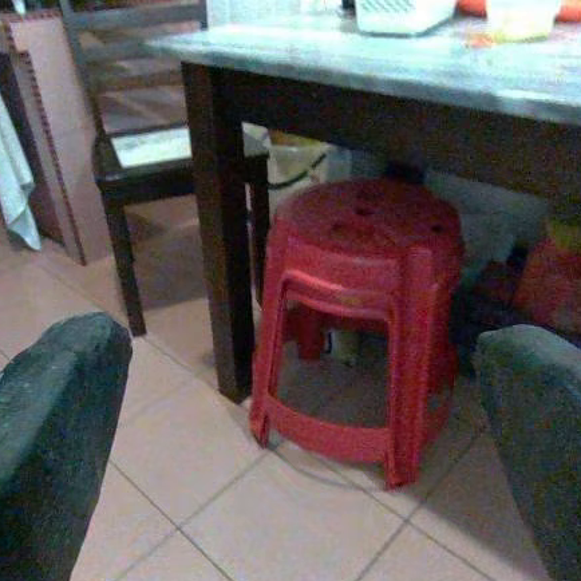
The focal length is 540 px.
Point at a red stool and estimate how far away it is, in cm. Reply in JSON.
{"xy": [367, 253], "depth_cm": 75.3}
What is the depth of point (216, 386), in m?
1.182
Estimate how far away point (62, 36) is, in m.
1.307
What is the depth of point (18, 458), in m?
0.061
